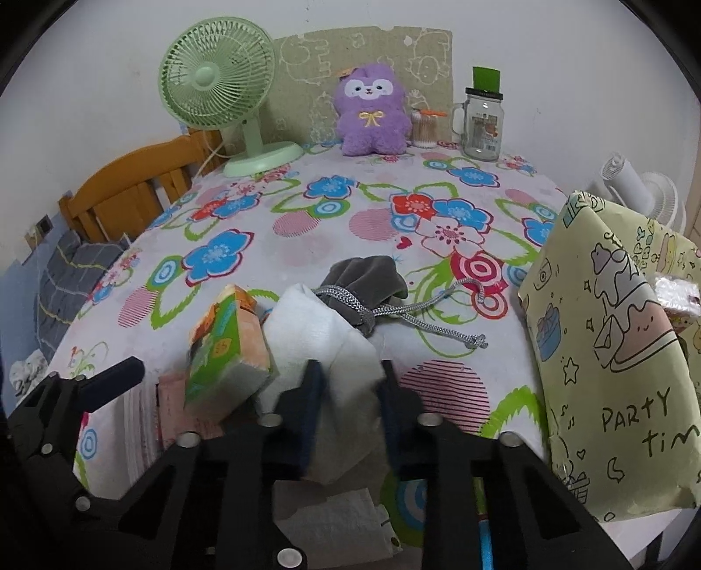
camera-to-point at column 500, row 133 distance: 38cm
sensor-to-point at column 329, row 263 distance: 23cm
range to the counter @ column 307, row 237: 27cm
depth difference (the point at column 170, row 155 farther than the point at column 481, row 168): 16cm
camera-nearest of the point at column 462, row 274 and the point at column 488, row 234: The point at column 462, row 274
